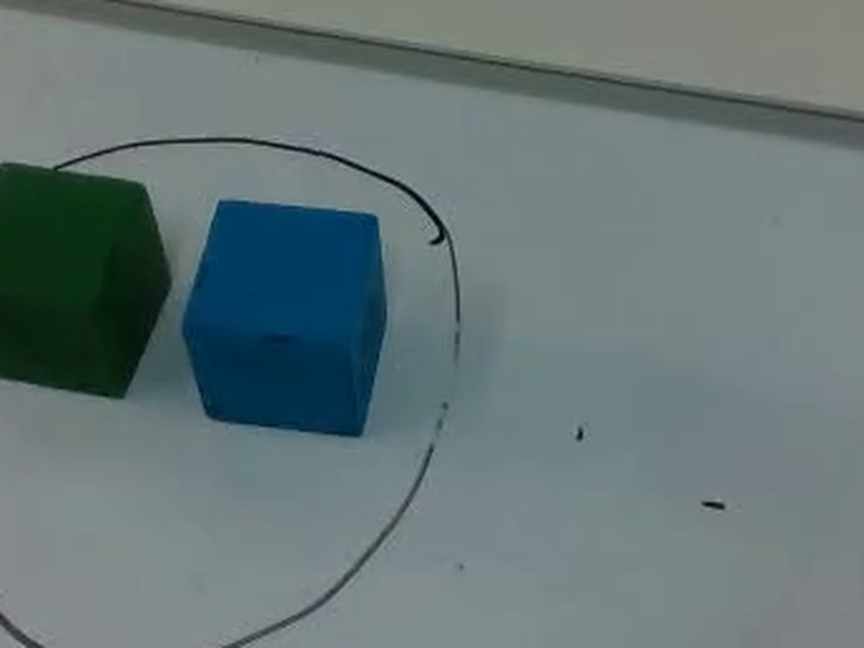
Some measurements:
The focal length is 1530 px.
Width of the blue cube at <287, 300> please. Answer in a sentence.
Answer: A gripper closing on the blue cube at <287, 300> needs an opening of about 6.0 cm.
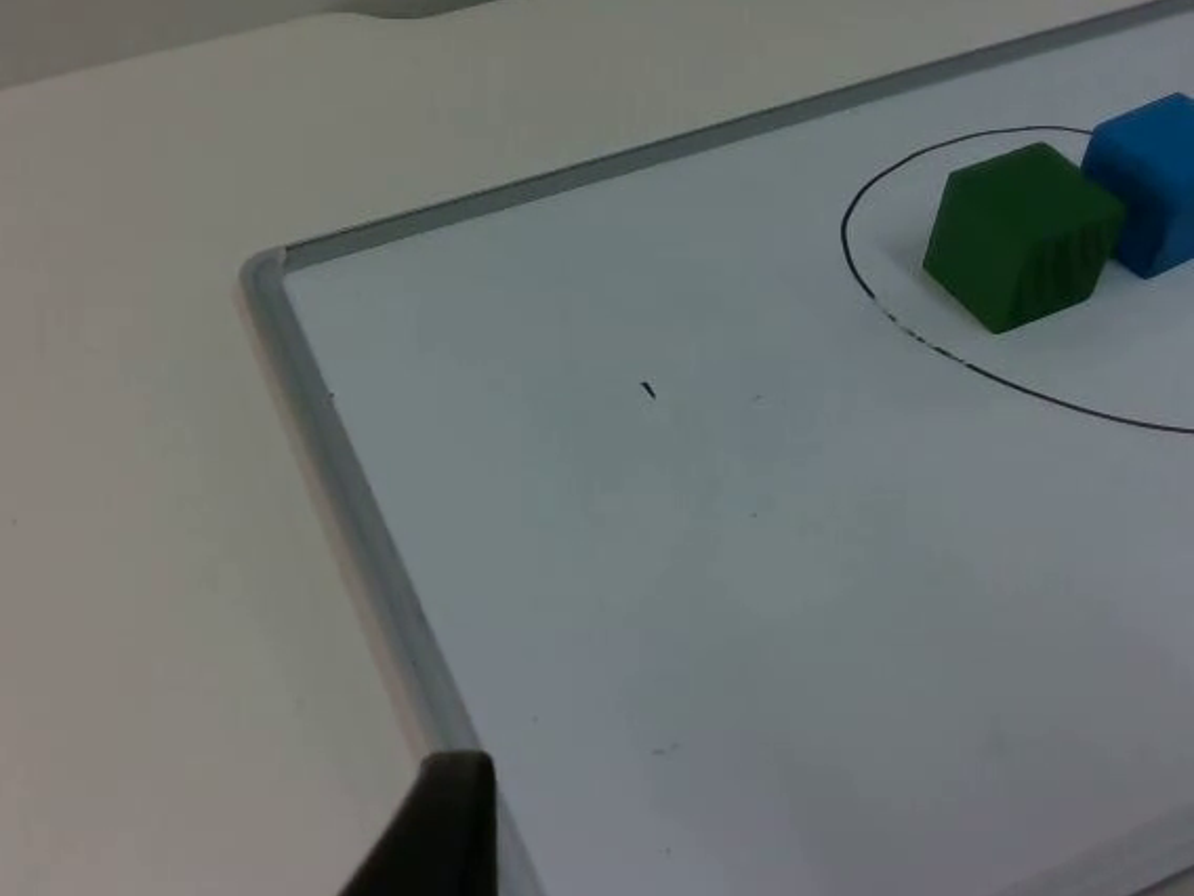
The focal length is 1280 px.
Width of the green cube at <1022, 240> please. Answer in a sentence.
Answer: A gripper closing on the green cube at <1022, 240> needs an opening of about 7.7 cm.
